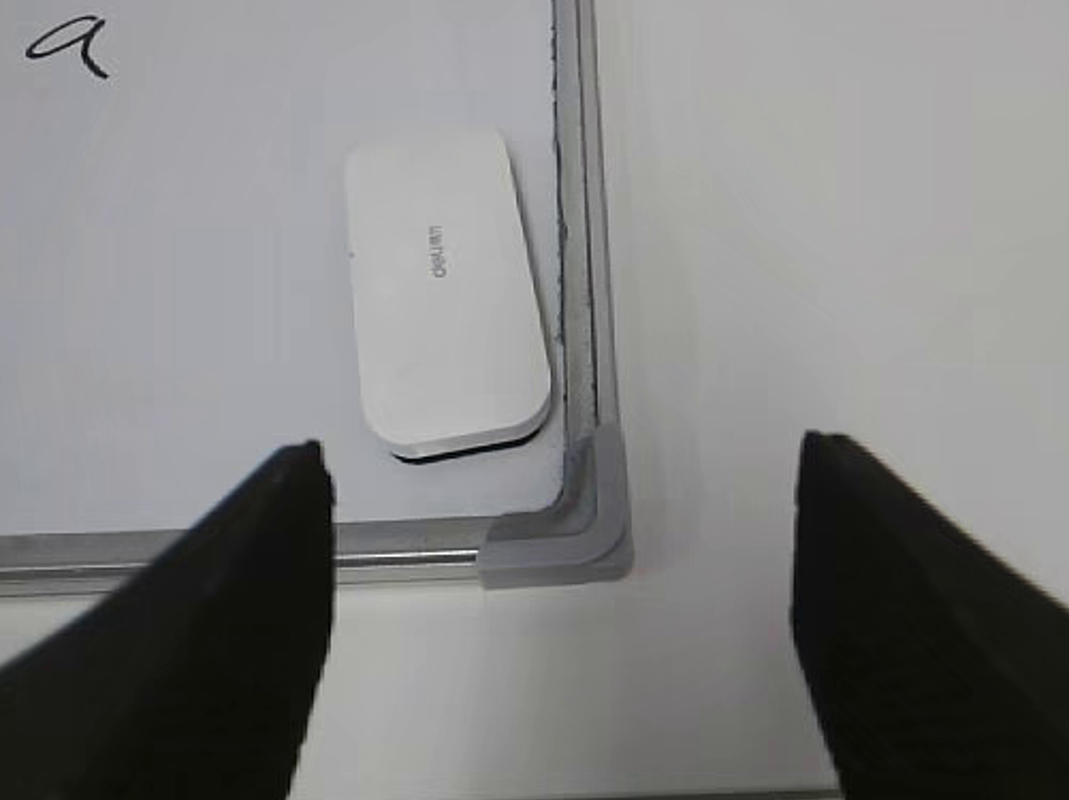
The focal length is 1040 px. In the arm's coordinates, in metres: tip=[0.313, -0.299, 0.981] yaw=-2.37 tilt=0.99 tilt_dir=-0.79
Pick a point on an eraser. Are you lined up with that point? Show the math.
Eraser: at (447, 289)
Going straight down, the gripper lands at: (565, 771)
Gap right in the image ≈ -0.039 m
Gap up in the image ≈ 0.155 m
Image right, in the arm's axes = (cos(yaw), sin(yaw)) = (cos(-2.37), sin(-2.37)) = (-0.717, -0.697)
Image up, in the arm's axes = (-sin(yaw), cos(yaw)) = (0.697, -0.717)
Move = gap right · image right + gap up · image up = -0.039 · (-0.717, -0.697) + 0.155 · (0.697, -0.717) = (0.136, -0.084) m
Goal = tip + move = (0.313, -0.299) + (0.136, -0.084) = (0.449, -0.383) m
Length of the move = √(0.136² + (-0.084)²) = 0.160 m
Lined up (within 0.02 m)? 0.160 ≥ 0.02, so no
